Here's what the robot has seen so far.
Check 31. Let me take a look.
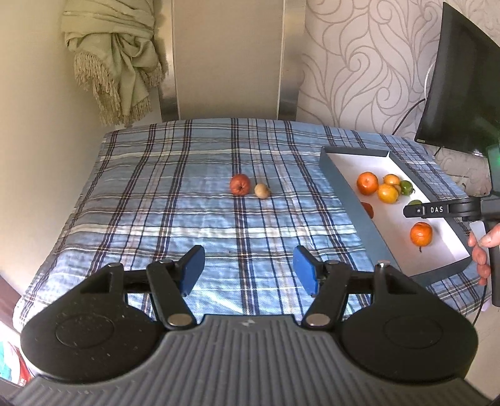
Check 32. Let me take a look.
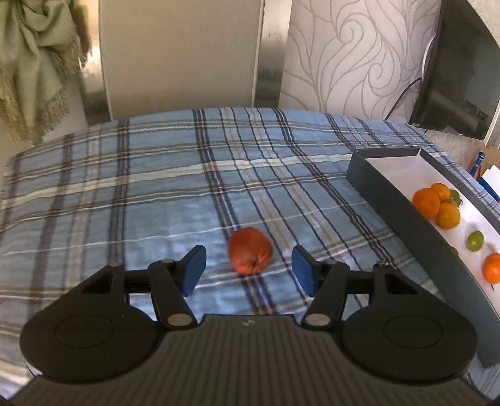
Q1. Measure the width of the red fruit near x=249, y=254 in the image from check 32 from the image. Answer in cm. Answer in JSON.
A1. {"value_cm": 3.3}

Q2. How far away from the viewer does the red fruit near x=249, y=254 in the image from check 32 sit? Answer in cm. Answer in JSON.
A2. {"value_cm": 16.2}

